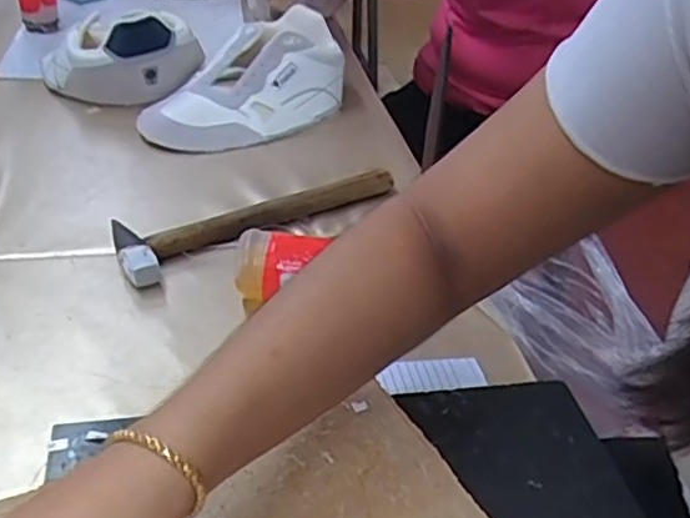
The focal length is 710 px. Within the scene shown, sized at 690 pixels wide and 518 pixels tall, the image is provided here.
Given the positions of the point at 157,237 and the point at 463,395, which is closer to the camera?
the point at 463,395

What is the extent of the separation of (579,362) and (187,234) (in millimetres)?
307

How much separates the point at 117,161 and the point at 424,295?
42.2 centimetres

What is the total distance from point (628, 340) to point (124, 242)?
1.345 ft

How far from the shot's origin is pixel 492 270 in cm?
37.3

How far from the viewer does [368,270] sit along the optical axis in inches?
13.76

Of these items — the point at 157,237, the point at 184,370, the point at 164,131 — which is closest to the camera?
the point at 184,370

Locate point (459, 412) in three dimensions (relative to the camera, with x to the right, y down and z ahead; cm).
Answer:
(6.7, 9.0, 41.6)

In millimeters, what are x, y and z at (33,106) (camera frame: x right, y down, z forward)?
(-337, -164, 763)

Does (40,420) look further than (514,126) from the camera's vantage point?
Yes

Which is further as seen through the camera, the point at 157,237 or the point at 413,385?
the point at 157,237

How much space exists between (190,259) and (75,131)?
0.904 ft

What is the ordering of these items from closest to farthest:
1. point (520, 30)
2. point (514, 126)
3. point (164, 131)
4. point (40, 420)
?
point (514, 126)
point (40, 420)
point (164, 131)
point (520, 30)

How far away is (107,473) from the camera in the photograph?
0.256 meters

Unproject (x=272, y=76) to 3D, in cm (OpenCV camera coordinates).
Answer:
(-7.5, -18.8, 74.4)

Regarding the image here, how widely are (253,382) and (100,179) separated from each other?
1.371 ft

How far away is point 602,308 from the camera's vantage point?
25.49 inches

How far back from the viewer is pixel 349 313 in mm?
337

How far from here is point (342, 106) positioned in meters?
0.798

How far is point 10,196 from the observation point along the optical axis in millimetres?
610

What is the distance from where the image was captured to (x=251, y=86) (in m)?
0.742

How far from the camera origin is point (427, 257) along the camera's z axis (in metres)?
0.370

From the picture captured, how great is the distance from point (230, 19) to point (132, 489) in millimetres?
928
